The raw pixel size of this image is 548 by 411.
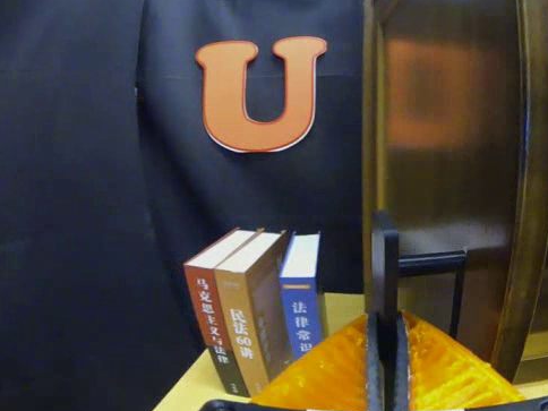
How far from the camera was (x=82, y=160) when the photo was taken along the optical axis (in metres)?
0.672

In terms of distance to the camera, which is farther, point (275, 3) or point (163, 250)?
point (163, 250)

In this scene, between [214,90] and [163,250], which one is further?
[163,250]

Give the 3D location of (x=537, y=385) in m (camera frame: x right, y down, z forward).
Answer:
(0.356, 0.338, 0.382)

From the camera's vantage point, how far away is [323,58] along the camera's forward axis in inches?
29.31

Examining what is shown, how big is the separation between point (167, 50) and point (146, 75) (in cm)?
8.3

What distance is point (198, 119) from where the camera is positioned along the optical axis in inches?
33.00

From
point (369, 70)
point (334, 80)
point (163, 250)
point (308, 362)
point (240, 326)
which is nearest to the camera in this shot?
point (308, 362)

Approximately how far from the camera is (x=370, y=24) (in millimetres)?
305

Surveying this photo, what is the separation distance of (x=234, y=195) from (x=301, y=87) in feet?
1.072

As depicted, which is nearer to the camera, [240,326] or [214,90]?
[240,326]

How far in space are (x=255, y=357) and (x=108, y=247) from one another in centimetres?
46.1

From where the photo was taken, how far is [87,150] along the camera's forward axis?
0.681 meters

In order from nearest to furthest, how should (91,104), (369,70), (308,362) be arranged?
(308,362) → (369,70) → (91,104)

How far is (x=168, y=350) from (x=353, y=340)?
0.923 metres

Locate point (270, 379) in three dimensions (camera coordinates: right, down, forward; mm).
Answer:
(-26, 284, 474)

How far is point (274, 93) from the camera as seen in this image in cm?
79.1

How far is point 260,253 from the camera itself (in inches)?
17.94

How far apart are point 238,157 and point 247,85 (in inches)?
7.52

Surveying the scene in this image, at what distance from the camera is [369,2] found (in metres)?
0.296

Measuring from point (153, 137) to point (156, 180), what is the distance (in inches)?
4.67

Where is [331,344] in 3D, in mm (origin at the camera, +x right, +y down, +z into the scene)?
(17, 56, 120)

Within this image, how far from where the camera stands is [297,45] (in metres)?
0.748
